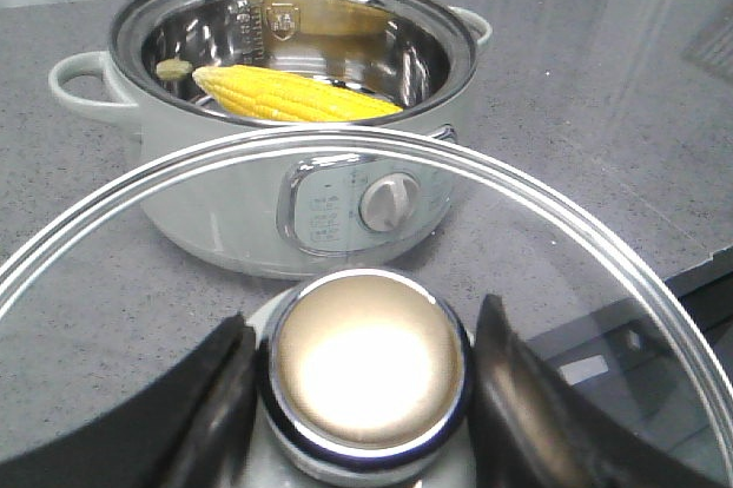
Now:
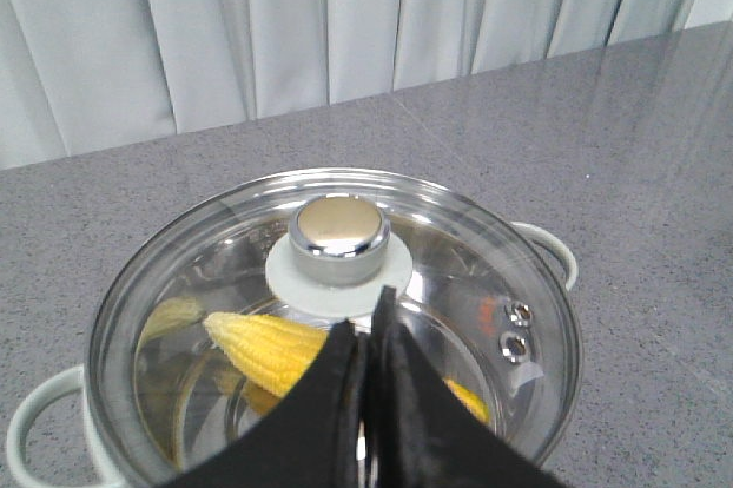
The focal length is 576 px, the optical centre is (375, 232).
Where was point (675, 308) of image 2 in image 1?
[583, 126]
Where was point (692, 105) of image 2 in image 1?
[625, 2]
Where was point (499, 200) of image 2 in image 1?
hidden
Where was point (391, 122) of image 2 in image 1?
out of view
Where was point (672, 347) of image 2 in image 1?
[575, 147]
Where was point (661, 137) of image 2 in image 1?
[594, 22]
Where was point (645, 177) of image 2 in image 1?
[574, 46]
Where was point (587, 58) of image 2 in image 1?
out of view
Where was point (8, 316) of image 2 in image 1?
[21, 99]
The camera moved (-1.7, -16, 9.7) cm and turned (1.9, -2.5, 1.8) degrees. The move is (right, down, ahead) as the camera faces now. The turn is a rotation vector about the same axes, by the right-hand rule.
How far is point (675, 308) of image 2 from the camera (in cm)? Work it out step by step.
In image 1: (583, 126)
Lens distortion: small
With the camera's turn undone = (583, 126) rotated by (-1.9, 2.5, -1.8) degrees = (607, 137)
Shift in y = 137 - 308 = -171 px
Pixels from centre = 137 - 232 = -95 px
Depth = (focal length · move down - pixels from centre · move ahead) / shift = (576 · (-16) - (-95) · 9.7) / (-171) = (-9216 - (-921.5)) / (-171) = -8294.5 / (-171) = 48.5 cm
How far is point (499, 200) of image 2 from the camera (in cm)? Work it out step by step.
In image 1: hidden, so can't triangulate
Depth by eye ≈ 60.1 cm
